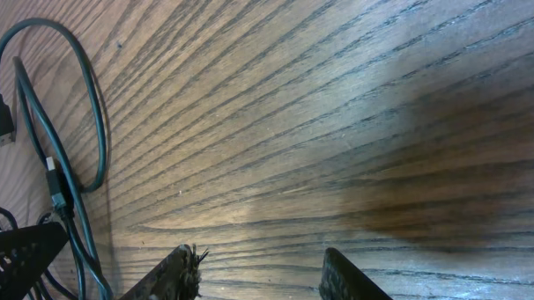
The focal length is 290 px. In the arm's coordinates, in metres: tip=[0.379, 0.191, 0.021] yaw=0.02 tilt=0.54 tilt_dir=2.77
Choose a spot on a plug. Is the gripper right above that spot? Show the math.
Plug: at (2, 123)
Spot straight below the gripper: (297, 225)
Offset right in the image ~ -0.261 m
Offset up in the image ~ 0.028 m
Image right, in the arm's axes = (cos(yaw), sin(yaw)) = (cos(0.02), sin(0.02)) = (1.000, 0.020)
Image up, in the arm's axes = (-sin(yaw), cos(yaw)) = (-0.020, 1.000)
Move = offset right * image right + offset up * image up = -0.261 * (1.000, 0.020) + 0.028 * (-0.020, 1.000) = (-0.262, 0.023) m
Goal = tip + move = (0.379, 0.191) + (-0.262, 0.023) = (0.117, 0.214) m
Length of the move = sqrt((-0.262)**2 + 0.023**2) = 0.263 m
Lined up (within 0.02 m)? 0.263 >= 0.02, so no
